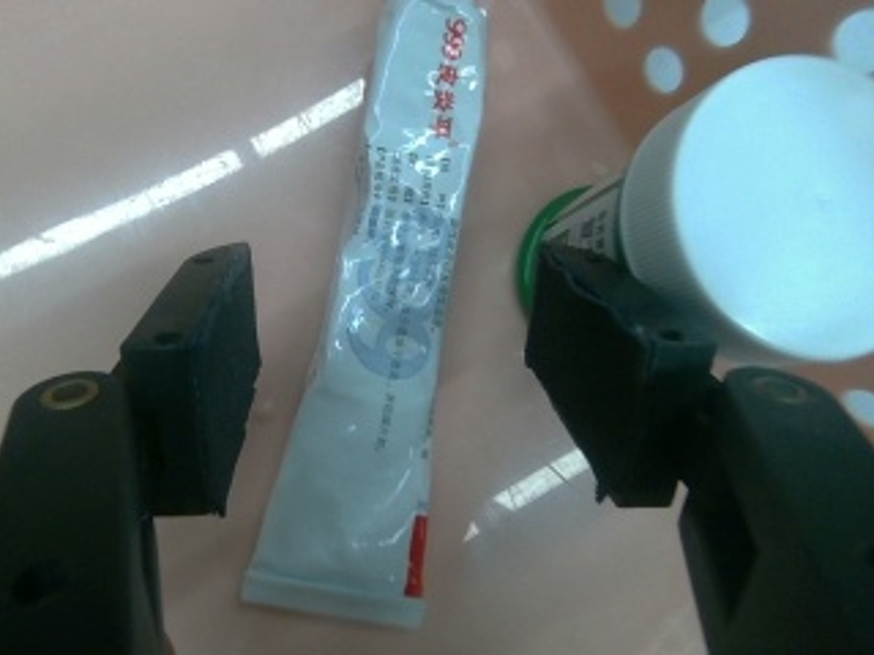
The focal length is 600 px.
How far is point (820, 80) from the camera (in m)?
0.077
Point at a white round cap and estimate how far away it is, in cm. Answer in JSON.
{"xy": [782, 192], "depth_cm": 7.6}
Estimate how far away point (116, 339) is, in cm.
11.7
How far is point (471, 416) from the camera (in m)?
0.124
